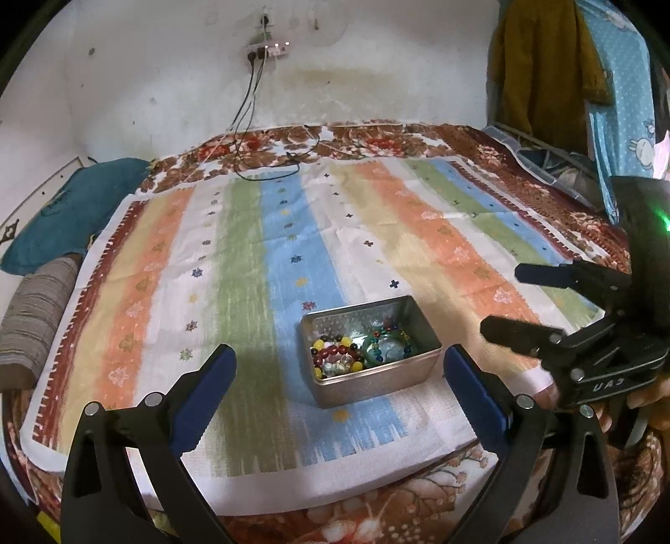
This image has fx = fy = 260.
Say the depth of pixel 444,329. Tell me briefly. Roughly 343 millimetres.
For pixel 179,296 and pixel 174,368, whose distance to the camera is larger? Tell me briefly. The farther one is pixel 179,296.
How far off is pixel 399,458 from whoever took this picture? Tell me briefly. I'd say 208 millimetres.
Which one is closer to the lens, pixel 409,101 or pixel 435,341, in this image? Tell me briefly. Pixel 435,341, by the look of it.
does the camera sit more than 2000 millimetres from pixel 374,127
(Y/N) N
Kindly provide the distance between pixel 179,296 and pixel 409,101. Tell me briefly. Best guess: 1201 millimetres.
